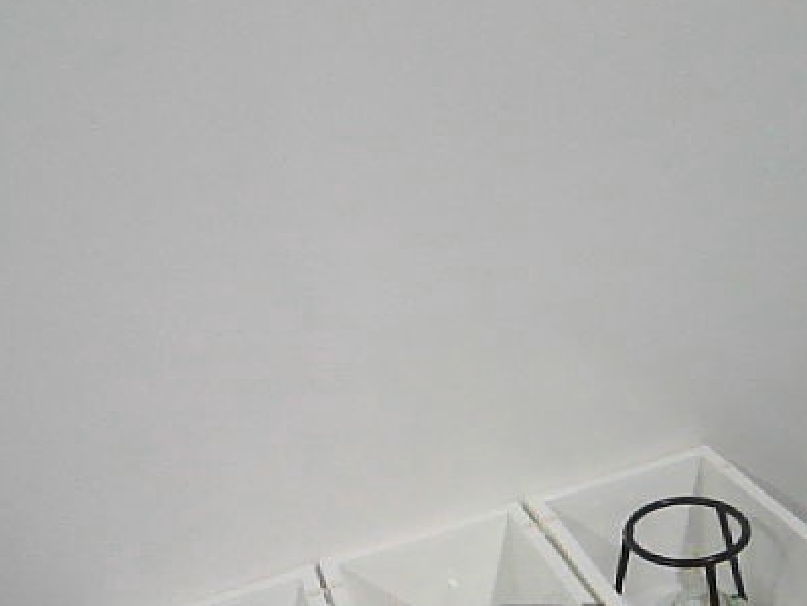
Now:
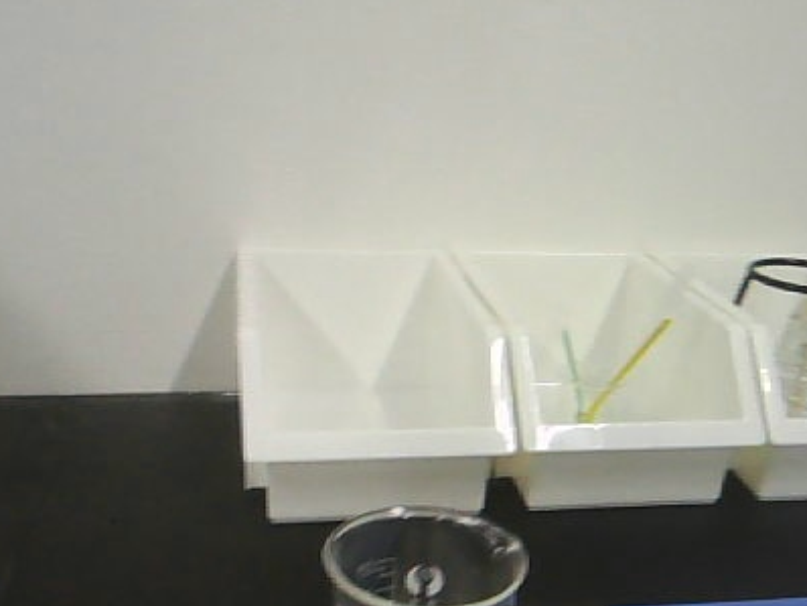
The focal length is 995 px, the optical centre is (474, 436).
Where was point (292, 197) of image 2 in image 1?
[136, 568]
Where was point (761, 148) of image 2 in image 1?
[614, 373]
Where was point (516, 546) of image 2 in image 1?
out of view
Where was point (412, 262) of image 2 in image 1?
[280, 591]
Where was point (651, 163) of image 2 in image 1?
[504, 420]
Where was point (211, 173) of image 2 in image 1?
[42, 575]
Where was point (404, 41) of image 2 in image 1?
[209, 394]
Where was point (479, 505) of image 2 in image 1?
out of view
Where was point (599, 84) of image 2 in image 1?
[427, 368]
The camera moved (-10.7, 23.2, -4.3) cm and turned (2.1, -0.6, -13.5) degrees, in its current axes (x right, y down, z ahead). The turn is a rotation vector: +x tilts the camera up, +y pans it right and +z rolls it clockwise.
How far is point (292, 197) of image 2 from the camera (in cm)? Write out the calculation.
Match in image 1: (136, 568)
Lens distortion: small
Corrected for the turn = (136, 568) rotated by (-2.1, 0.6, 13.5) degrees = (120, 523)
Disparity in y = 523 - 197 = 326 px
Pixels from centre = 523 - 436 = 87 px
Depth = (focal length * move down - pixels from centre * move ahead) / disparity = (995 * 23.2 - 87 * (-4.3)) / 326 = (23084 - (-374.1)) / 326 = 23458.1 / 326 = 72.0 cm
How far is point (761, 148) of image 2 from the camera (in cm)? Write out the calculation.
Match in image 1: (614, 373)
Lens distortion: small
Corrected for the turn = (614, 373) rotated by (-2.1, 0.6, 13.5) degrees = (631, 445)
Disparity in y = 445 - 148 = 297 px
Pixels from centre = 445 - 436 = 9 px
Depth = (focal length * move down - pixels from centre * move ahead) / disparity = (995 * 23.2 - 9 * (-4.3)) / 297 = (23084 - (-38.7)) / 297 = 23122.7 / 297 = 77.9 cm
